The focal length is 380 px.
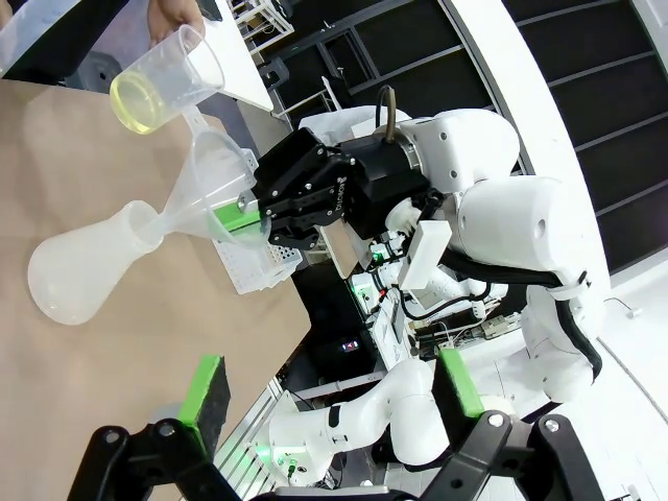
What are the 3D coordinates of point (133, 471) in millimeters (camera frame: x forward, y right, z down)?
(83, -56, 59)

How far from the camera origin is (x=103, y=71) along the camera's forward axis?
113.0 cm

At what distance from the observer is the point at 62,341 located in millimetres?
328

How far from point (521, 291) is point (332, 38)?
400.8cm

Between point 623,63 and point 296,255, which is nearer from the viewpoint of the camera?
point 296,255

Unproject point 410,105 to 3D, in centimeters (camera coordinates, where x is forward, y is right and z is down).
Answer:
(442.5, 97.2, -190.7)

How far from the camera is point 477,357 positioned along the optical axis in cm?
412.8

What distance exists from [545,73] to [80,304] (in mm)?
5243

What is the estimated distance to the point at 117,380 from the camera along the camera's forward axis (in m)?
0.380

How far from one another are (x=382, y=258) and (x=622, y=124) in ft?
14.282

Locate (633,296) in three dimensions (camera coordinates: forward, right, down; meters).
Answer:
(4.170, 4.277, 0.558)

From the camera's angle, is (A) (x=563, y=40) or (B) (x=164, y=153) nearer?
(B) (x=164, y=153)

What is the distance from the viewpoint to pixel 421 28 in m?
4.185

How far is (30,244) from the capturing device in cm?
32.6

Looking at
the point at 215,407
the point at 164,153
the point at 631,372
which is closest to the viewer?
the point at 215,407

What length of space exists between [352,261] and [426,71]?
3472 mm

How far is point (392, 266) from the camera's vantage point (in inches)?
72.69

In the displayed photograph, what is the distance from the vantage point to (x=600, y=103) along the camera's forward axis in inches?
151.66

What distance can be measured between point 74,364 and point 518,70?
509.0 centimetres

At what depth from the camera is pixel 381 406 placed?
2.534ft

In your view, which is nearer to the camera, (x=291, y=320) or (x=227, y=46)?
(x=291, y=320)

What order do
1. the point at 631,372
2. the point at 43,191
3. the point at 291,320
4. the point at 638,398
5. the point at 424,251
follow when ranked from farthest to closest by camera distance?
the point at 631,372, the point at 638,398, the point at 291,320, the point at 43,191, the point at 424,251

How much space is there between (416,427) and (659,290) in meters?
5.482
